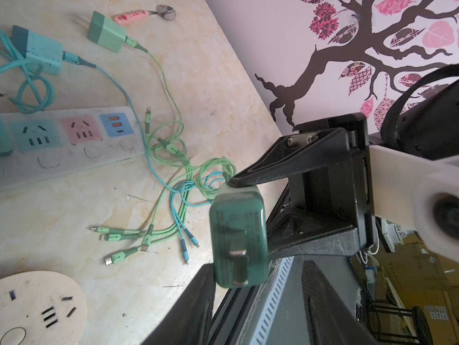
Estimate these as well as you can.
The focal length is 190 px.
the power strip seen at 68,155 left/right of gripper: Left.
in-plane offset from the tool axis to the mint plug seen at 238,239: 0.9 centimetres to the left; 1.8 centimetres up.
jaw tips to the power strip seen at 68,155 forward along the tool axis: 15.4 centimetres.
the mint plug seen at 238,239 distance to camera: 9.1 centimetres.
